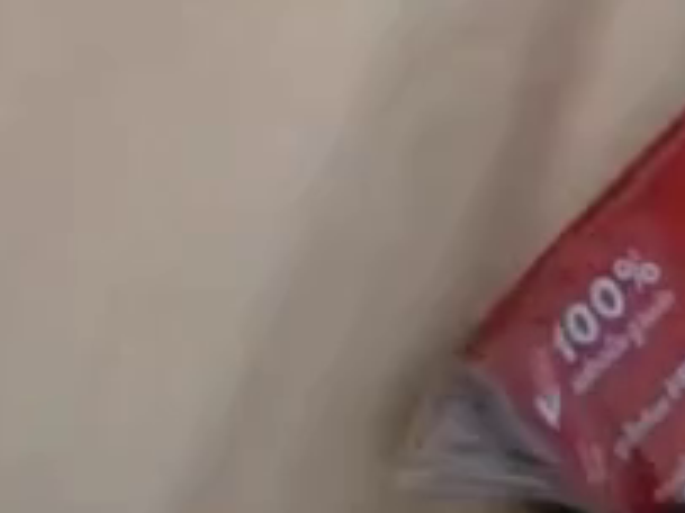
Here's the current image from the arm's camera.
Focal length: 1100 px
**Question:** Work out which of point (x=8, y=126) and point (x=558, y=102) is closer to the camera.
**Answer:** point (x=8, y=126)

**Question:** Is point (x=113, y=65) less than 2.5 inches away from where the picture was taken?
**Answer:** no

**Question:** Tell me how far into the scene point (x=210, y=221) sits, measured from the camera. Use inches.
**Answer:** 4.3

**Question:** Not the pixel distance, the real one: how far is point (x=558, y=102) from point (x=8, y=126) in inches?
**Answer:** 2.4

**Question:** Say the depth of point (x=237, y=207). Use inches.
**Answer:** 4.4

